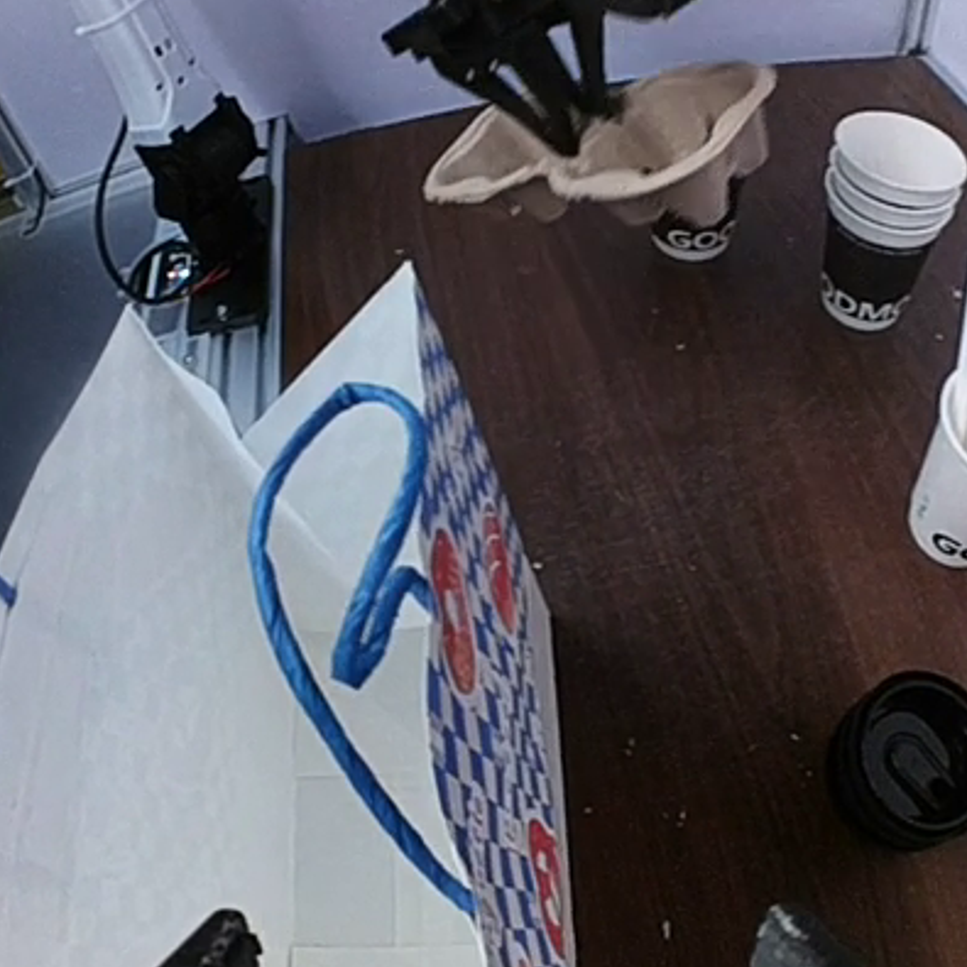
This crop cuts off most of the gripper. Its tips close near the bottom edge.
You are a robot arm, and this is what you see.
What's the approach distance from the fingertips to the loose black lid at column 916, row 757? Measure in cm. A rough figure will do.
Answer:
23 cm.
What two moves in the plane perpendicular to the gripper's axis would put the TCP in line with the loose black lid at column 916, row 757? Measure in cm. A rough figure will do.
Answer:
Right 21 cm, down 18 cm.
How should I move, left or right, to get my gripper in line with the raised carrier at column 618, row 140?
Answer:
Right.
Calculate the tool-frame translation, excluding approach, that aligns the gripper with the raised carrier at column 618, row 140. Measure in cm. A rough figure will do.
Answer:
Right 6 cm, up 10 cm.
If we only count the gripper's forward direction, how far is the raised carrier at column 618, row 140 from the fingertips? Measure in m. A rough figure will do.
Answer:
0.36 m.
